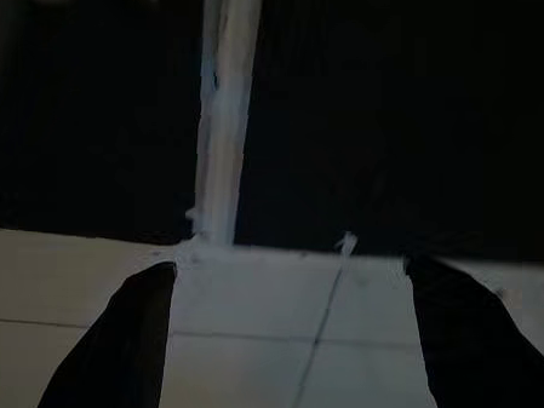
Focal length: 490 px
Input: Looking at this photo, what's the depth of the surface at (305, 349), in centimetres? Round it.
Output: 82 cm
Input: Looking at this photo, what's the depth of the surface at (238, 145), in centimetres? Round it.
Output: 59 cm
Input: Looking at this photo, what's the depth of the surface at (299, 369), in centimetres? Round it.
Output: 84 cm
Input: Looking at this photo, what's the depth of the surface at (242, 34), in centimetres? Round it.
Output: 52 cm
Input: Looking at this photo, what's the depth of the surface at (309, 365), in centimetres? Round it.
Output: 84 cm
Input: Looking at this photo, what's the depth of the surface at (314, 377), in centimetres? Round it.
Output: 85 cm
